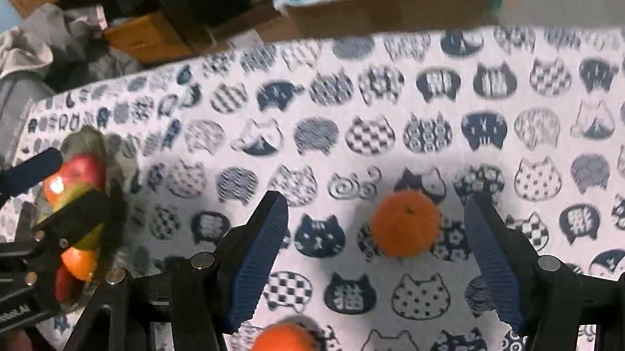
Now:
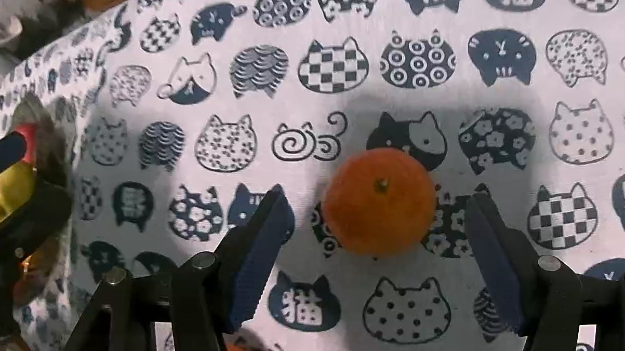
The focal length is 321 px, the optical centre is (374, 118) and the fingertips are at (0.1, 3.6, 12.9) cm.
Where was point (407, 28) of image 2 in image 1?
[421, 111]
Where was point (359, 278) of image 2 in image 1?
[389, 275]
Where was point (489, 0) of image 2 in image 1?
[477, 92]
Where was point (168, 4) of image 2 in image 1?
[234, 75]
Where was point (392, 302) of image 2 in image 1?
[411, 291]
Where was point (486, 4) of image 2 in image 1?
[474, 95]
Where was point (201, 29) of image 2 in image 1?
[266, 99]
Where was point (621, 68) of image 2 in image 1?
[570, 134]
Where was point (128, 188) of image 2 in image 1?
[206, 215]
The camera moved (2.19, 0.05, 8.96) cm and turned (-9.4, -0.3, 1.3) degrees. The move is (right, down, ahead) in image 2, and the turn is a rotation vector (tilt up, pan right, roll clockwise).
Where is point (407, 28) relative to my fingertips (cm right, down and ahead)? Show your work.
In image 1: (421, 111)
Lens distortion: too large to triangulate
Estimated depth ≈ 17.7 cm
Right of the camera ≈ 1.9 cm
Down from the camera ≈ -5.1 cm
Offset = (right, down, depth) - fingertips = (1.9, -5.1, 17.7) - (0.1, 3.6, 12.9) = (1.8, -8.7, 4.8) cm
Between the fingers? no
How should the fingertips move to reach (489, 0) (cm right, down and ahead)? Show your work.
In image 1: (477, 92)
Lens distortion: too large to triangulate
Estimated depth ≈ 17.1 cm
Right of the camera ≈ 6.8 cm
Down from the camera ≈ -6.9 cm
Offset = (right, down, depth) - fingertips = (6.8, -6.9, 17.1) - (0.1, 3.6, 12.9) = (6.7, -10.5, 4.2) cm
Between the fingers? no
